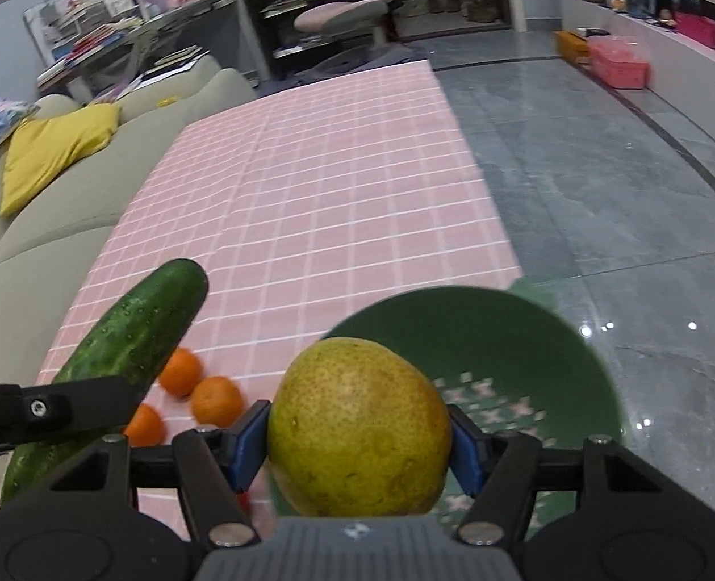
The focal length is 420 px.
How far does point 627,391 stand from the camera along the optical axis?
0.652 meters

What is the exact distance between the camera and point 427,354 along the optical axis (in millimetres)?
292

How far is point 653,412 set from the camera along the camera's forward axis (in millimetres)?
606

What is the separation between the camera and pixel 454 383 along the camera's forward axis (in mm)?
305

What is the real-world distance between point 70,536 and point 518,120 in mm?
1655

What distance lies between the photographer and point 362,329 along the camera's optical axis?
0.270 metres

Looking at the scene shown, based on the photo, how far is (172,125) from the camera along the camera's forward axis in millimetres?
1039

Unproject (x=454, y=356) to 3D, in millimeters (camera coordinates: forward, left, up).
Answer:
(294, -69, -46)

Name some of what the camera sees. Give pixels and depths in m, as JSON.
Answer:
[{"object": "yellow-green pear", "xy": [359, 429], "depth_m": 0.099}, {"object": "green bowl", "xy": [523, 338], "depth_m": 0.257}]

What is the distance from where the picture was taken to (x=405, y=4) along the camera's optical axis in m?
3.203

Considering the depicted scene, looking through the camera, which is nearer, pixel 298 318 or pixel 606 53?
pixel 298 318

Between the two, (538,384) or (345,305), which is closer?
(538,384)

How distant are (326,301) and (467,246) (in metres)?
0.149

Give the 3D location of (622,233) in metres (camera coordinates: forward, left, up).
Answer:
(0.911, -0.662, 0.151)

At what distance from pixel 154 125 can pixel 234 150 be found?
0.530 metres

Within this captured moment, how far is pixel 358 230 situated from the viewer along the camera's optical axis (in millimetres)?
471

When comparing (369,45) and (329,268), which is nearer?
(329,268)

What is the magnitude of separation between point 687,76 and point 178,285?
1850mm
